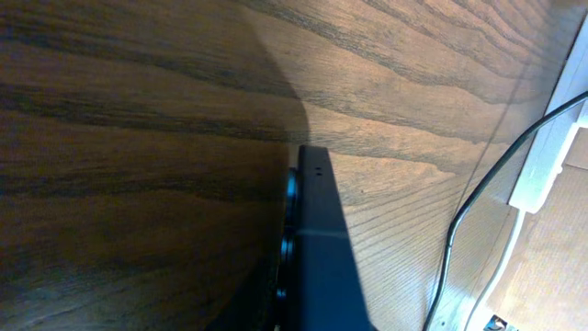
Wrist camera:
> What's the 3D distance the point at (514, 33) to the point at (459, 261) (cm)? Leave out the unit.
20.1
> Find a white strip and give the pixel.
(550, 151)
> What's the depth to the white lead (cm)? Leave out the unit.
37.0
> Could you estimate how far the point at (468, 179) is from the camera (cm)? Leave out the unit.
21.1
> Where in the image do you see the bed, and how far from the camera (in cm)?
can't see any bed
